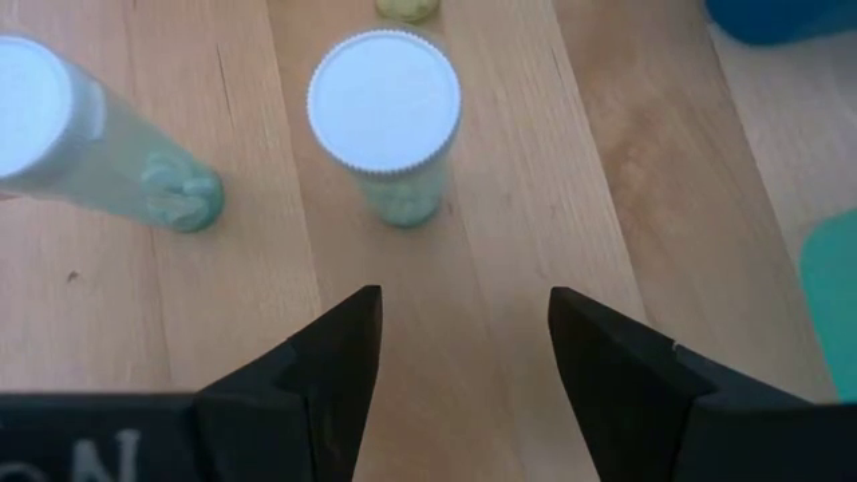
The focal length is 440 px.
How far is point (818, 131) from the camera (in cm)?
13.7
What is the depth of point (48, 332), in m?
0.13
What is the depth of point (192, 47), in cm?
14.2
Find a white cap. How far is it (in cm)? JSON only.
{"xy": [384, 89], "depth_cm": 7.4}
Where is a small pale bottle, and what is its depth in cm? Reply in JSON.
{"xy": [87, 155], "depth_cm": 7.9}
